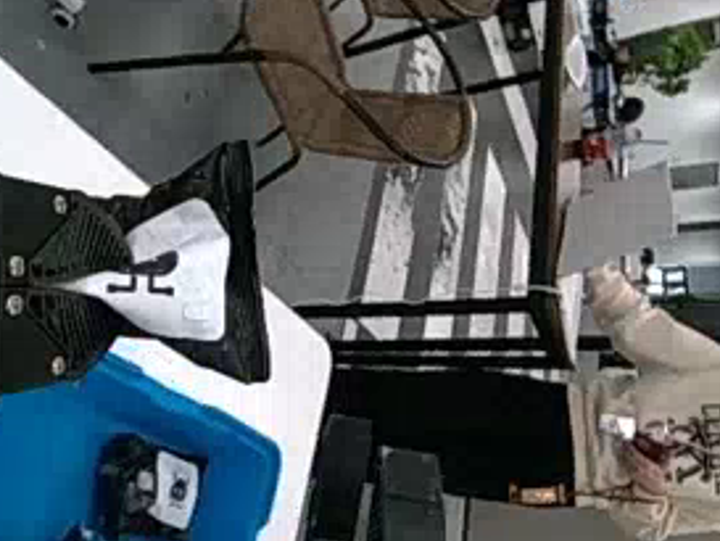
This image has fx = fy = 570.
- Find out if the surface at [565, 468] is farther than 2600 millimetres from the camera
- no
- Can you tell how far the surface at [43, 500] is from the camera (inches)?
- 16.2 inches
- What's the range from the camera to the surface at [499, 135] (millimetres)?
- 5133 millimetres
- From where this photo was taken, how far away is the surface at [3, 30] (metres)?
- 1.166 metres
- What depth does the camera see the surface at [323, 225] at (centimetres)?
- 230.8 centimetres
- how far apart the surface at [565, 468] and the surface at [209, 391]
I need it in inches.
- 52.6 inches
